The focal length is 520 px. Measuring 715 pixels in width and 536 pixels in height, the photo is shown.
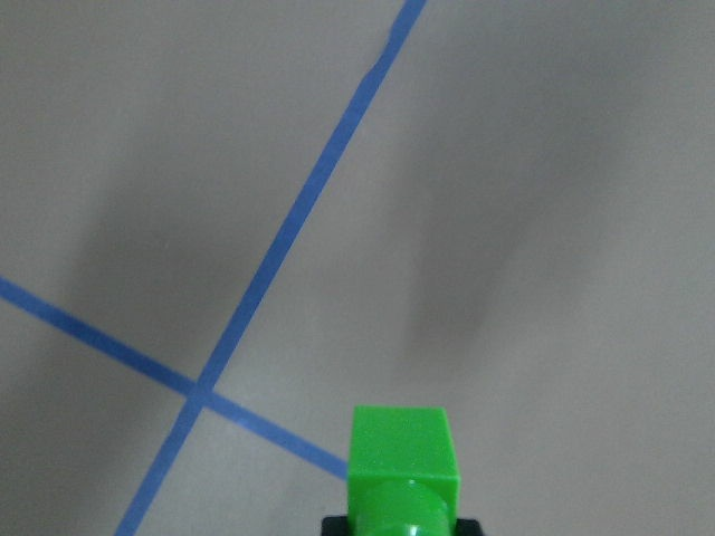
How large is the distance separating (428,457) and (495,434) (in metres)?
0.166

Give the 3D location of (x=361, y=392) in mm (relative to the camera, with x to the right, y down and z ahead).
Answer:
(1, 71, 290)

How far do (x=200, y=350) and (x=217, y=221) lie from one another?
7.1cm

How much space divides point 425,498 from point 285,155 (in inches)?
7.78

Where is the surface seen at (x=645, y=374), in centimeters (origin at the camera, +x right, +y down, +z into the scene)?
(16.4, 6.2, 29.6)

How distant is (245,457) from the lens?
0.290 meters

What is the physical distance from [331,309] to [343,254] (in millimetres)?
32

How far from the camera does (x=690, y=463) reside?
0.984 ft

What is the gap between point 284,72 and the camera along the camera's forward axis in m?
0.277

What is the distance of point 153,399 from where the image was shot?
0.937 ft

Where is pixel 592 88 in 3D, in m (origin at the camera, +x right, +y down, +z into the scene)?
(0.128, -0.098, 0.284)

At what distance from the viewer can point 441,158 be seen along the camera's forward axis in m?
0.283

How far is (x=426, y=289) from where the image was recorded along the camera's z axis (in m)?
0.288

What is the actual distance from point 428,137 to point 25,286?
23.3 cm

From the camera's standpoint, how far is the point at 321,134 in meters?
0.280

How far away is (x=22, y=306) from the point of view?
0.279 m

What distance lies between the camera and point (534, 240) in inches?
11.36

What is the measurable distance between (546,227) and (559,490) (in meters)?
0.152
